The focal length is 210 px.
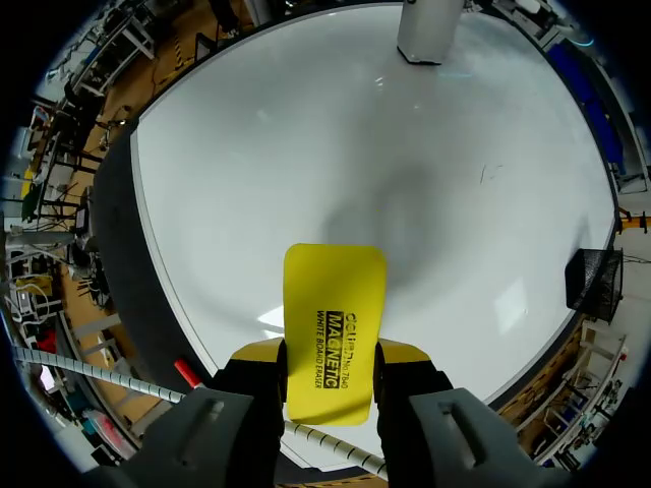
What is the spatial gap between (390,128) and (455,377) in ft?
0.85

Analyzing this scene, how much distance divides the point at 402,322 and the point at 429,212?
0.10 m

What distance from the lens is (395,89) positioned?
0.540 feet

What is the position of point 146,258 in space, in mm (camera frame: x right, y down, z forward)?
(-215, 12, 182)

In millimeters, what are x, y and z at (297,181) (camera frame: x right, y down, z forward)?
(-28, -56, 171)

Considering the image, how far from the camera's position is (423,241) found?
0.17 meters

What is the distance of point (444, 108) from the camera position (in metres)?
0.16

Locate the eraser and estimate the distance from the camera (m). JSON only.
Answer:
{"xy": [334, 330], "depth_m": 0.097}

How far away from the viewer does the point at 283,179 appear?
172 millimetres

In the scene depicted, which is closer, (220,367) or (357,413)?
(357,413)

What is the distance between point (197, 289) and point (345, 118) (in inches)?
8.37

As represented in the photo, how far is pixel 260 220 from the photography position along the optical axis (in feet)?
0.57

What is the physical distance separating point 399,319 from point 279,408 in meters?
0.14

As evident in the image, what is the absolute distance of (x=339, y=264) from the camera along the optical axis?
9.9 centimetres

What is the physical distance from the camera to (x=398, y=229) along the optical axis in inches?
6.65

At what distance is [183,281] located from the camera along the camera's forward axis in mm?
179

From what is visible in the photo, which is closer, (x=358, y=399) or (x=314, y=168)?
(x=358, y=399)
